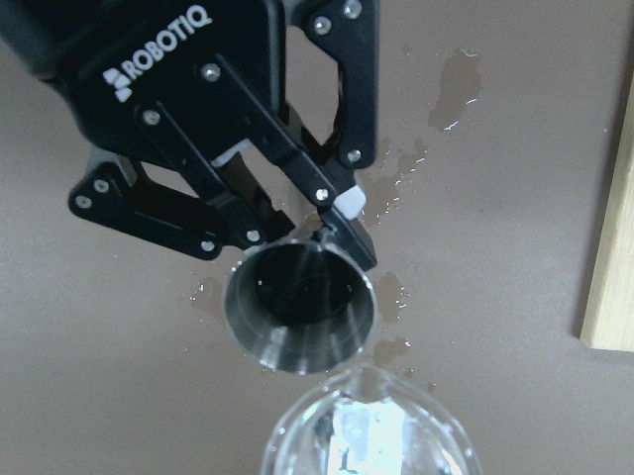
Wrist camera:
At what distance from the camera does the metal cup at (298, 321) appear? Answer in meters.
Roughly 0.173 m from the viewpoint.
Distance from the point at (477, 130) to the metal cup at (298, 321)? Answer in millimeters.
The distance is about 253 mm.
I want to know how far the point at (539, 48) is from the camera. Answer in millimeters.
Estimated at 345 mm.
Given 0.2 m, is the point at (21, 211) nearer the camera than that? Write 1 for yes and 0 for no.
0
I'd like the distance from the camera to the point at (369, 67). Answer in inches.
Maybe 6.3 in.
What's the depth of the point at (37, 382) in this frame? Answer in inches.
The depth is 15.5 in.
